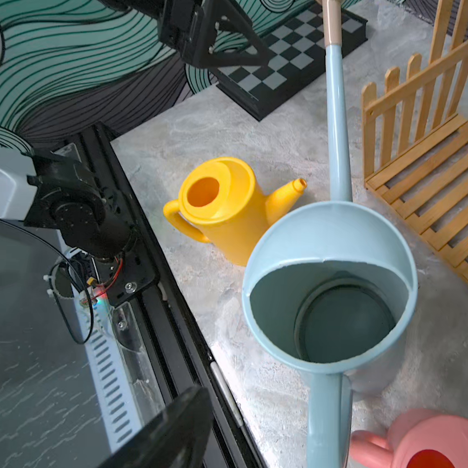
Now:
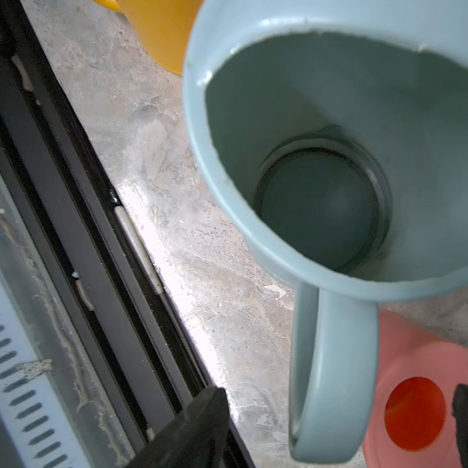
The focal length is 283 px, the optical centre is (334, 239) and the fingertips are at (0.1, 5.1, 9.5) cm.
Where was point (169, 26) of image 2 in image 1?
[238, 243]
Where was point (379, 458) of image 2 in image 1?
out of view
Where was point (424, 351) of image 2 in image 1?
[423, 425]
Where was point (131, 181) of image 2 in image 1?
[220, 342]
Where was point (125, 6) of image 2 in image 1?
[213, 238]
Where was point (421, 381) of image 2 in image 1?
[429, 455]
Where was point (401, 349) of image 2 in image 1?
[406, 432]
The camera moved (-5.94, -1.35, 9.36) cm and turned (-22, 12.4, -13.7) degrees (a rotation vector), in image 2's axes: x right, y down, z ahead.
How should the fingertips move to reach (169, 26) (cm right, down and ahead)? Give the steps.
Match in image 1: (238, 243)
Lens distortion: small, but non-square pixels can throw off triangulation
Estimated depth: about 20.0 cm
Right of the camera: about -11.8 cm
Down from the camera: about -14.1 cm
From the fingertips = (right, down, depth) - fingertips = (-11.8, -14.1, 20.0) - (0.1, 5.1, 9.5) = (-11.9, -19.2, 10.5) cm
Would the fingertips close on that exact spot? no
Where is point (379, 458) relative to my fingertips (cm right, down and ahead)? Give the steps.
Match in image 1: out of view, so can't triangulate
Estimated depth: about 16.0 cm
Right of the camera: about 2.5 cm
Down from the camera: about 11.6 cm
From the fingertips = (right, down, depth) - fingertips = (2.5, 11.6, 16.0) - (0.1, 5.1, 9.5) = (2.4, 6.5, 6.5) cm
Would the fingertips close on that exact spot? no
